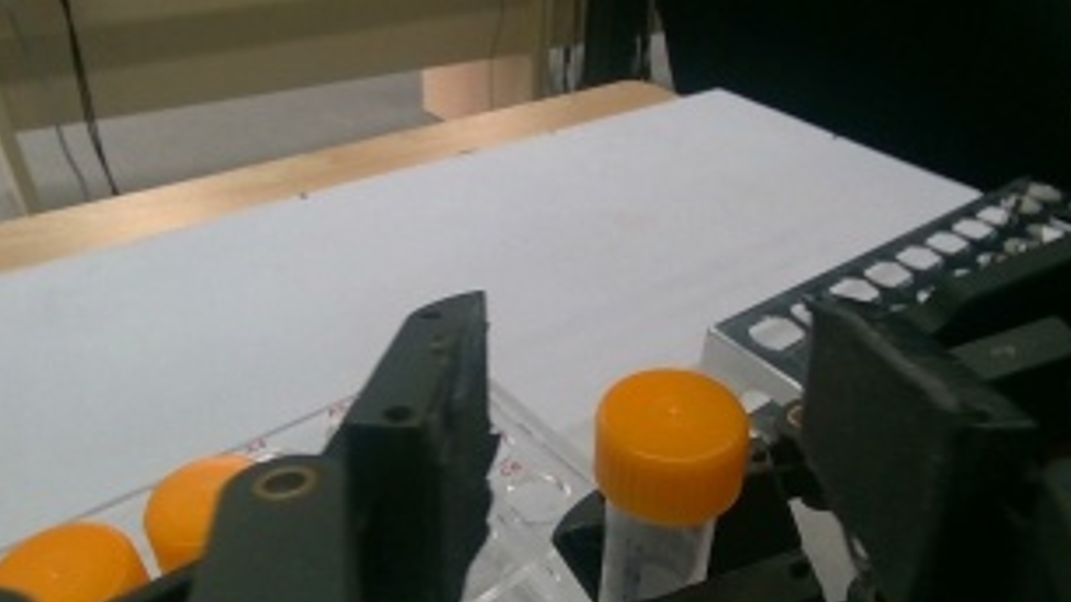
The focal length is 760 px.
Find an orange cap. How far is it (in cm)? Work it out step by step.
Position in the image: (670, 418)
Edges: (596, 448), (747, 448)
Size in pixels = 747 − 596 = 151 px
Physical size ≈ 2.0 cm
Depth = focal length × physical size ÷ size in pixels = 760 × 2.0 ÷ 151 = 10.1 cm
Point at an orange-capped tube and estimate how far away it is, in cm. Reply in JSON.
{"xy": [71, 565], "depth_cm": 11.2}
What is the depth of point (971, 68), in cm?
107.0
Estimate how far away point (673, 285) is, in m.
0.414
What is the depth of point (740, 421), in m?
0.104
